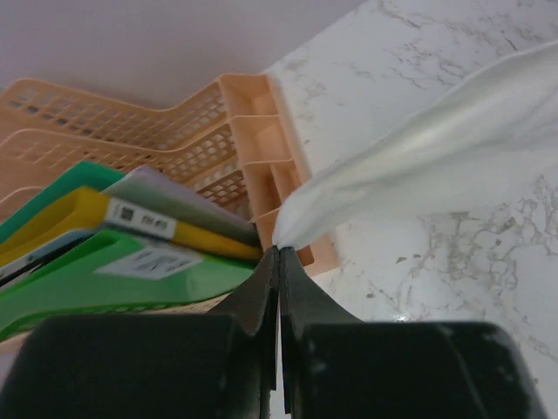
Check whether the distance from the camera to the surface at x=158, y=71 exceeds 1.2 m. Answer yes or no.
No.

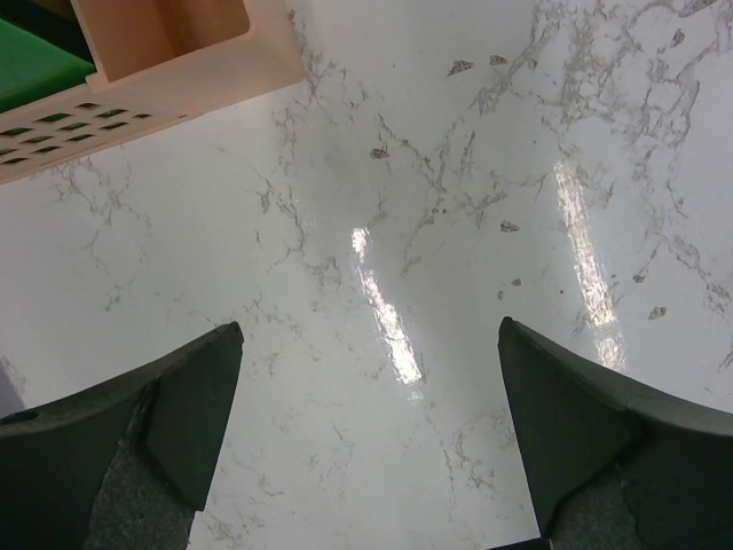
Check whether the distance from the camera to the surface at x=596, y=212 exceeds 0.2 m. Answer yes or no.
Yes.

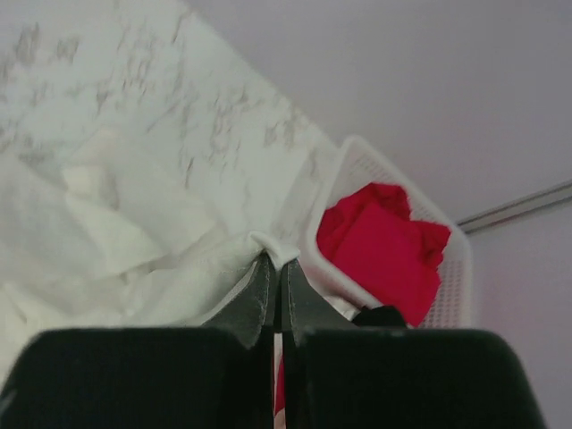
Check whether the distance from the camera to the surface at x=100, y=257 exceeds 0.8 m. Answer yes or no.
No.

